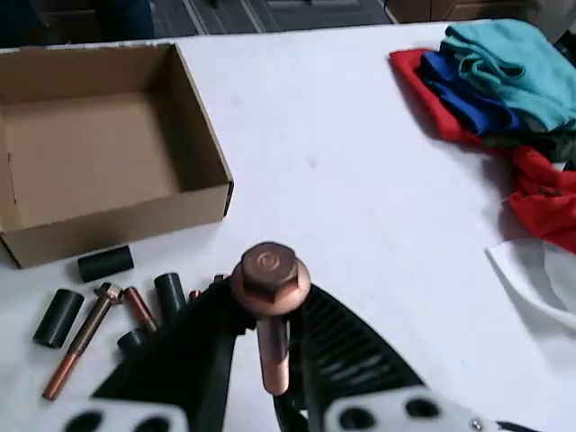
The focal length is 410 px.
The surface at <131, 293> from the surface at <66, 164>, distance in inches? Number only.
5.2
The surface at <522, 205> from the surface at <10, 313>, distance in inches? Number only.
17.4
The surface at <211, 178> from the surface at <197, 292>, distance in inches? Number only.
3.9
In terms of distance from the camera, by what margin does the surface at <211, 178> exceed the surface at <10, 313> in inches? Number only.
3.1
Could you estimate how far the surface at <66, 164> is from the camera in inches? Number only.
13.5
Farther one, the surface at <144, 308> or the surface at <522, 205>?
surface at <522, 205>
